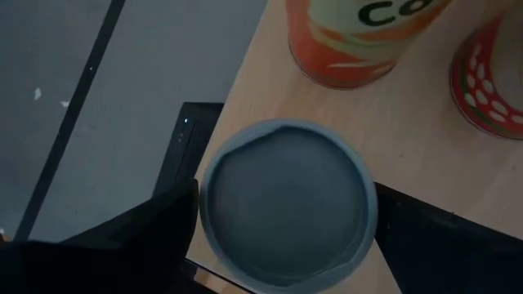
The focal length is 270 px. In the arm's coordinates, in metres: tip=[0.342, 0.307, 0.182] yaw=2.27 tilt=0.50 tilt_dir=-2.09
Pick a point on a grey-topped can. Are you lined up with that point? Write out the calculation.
Grey-topped can: pixel (288, 200)
Spot straight below the gripper: (287, 195)
Error right in the picture ~ 0.001 m
Error up in the picture ~ -0.002 m
Picture right, in the arm's axes = (cos(yaw), sin(yaw)) = (cos(2.27), sin(2.27)) = (-0.644, 0.765)
Picture up, in the arm's axes = (-sin(yaw), cos(yaw)) = (-0.765, -0.644)
Move = error right * picture right + error up * picture up = 0.001 * (-0.644, 0.765) + (-0.002) * (-0.765, -0.644) = (0.001, 0.002) m
Target = tip + move = (0.342, 0.307) + (0.001, 0.002) = (0.343, 0.309) m
Distance to move = sqrt(0.001**2 + 0.002**2) = 0.002 m
Lined up (within 0.02 m)? 0.002 < 0.02, so yes
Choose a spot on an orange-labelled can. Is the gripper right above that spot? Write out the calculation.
Orange-labelled can: pixel (355, 41)
Spot straight below the gripper: (287, 195)
Error right in the picture ~ 0.028 m
Error up in the picture ~ 0.060 m
Picture right, in the arm's axes = (cos(yaw), sin(yaw)) = (cos(2.27), sin(2.27)) = (-0.644, 0.765)
Picture up, in the arm's axes = (-sin(yaw), cos(yaw)) = (-0.765, -0.644)
Move = error right * picture right + error up * picture up = 0.028 * (-0.644, 0.765) + 0.060 * (-0.765, -0.644) = (-0.064, -0.017) m
Target = tip + move = (0.342, 0.307) + (-0.064, -0.017) = (0.278, 0.290) m
Distance to move = sqrt((-0.064)**2 + (-0.017)**2) = 0.066 m
Lined up (within 0.02 m)? 0.066 >= 0.02, so no
